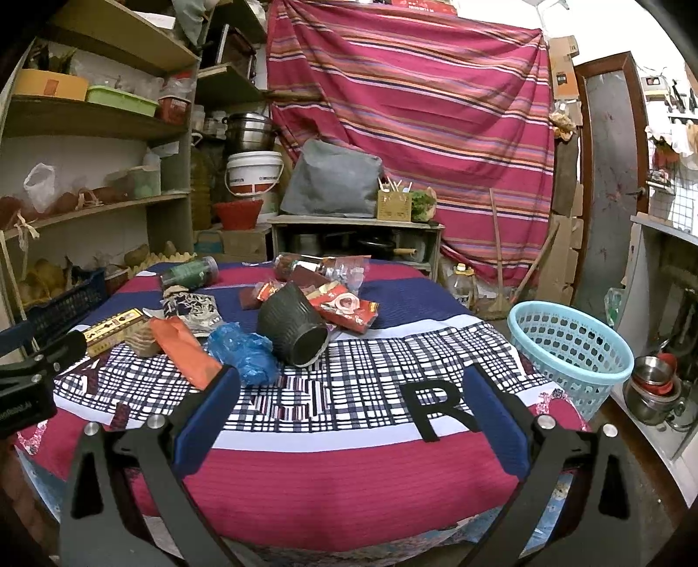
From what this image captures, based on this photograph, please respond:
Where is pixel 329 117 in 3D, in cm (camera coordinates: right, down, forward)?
(-11.6, -93.2, 127.2)

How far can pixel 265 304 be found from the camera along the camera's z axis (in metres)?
0.295

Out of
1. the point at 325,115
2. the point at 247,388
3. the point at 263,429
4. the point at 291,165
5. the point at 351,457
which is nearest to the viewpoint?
the point at 351,457

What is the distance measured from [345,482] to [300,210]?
1.260 metres

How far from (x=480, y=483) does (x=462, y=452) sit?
3.4 centimetres

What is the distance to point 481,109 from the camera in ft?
3.965

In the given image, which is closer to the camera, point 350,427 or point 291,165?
point 350,427

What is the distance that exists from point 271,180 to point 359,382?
1.228m

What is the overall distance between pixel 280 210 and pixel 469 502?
142.9 centimetres

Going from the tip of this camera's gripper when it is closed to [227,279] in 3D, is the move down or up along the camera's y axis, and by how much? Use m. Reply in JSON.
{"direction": "up", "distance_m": 0.051}

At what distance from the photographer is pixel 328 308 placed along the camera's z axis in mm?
351

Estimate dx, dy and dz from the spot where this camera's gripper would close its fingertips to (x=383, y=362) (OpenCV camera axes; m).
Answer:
(0.036, 0.048, 0.161)

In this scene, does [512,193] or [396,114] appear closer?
[396,114]

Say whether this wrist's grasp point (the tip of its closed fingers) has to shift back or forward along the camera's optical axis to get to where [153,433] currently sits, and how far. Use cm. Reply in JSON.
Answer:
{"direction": "back", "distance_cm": 7.6}

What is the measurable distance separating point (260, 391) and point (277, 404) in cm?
2.7

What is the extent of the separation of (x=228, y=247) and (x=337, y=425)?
0.986 m

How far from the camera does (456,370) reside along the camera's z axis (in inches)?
10.73

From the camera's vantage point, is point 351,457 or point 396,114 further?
point 396,114

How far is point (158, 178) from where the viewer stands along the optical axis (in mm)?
774

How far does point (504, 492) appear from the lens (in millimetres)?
127

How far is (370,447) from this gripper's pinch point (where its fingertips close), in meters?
0.105

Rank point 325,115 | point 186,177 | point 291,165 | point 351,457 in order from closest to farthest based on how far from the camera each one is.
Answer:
point 351,457 → point 186,177 → point 325,115 → point 291,165

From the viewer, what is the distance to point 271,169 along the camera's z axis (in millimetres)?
1215

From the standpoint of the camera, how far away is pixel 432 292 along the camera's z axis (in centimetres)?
47.8

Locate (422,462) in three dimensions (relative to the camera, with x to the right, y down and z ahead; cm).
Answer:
(5.5, 13.3, 16.6)

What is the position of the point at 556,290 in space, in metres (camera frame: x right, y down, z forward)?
(1.485, 0.028, 1.518)

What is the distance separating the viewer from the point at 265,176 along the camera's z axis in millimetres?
1204
